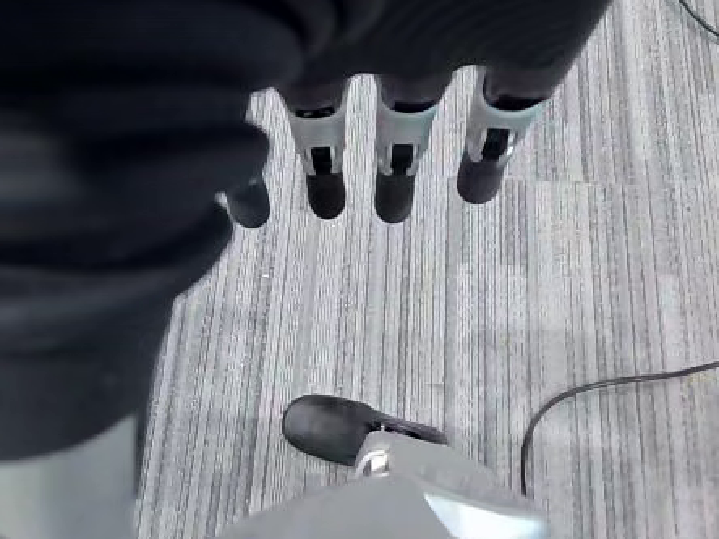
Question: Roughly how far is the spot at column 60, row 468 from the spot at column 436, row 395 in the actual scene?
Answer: 59.3 centimetres

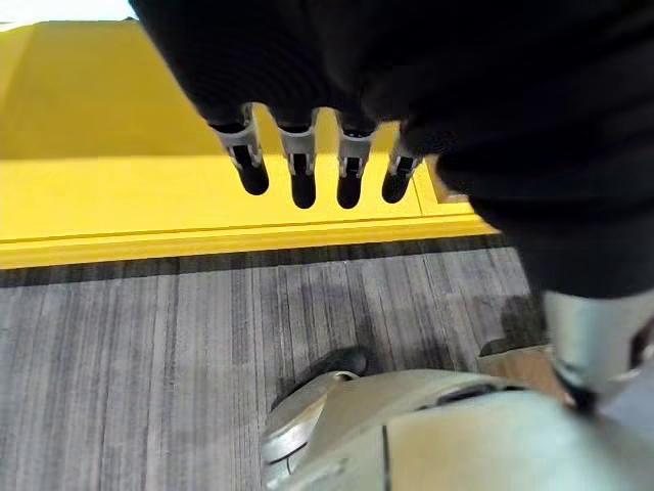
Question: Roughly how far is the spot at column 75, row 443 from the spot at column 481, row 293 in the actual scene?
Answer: 76.5 centimetres

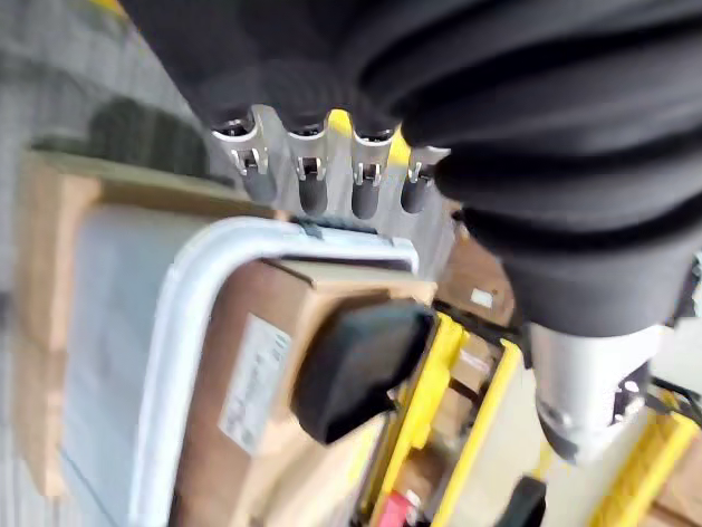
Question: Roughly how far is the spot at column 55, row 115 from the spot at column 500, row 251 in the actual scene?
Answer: 69.8 centimetres

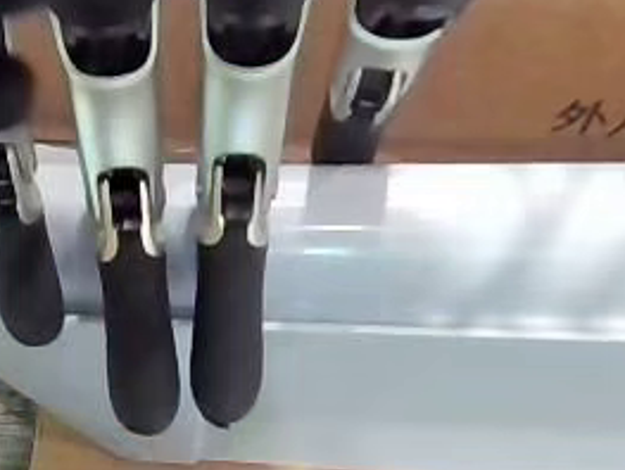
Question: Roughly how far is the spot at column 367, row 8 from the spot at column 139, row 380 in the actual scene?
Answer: 8.2 centimetres

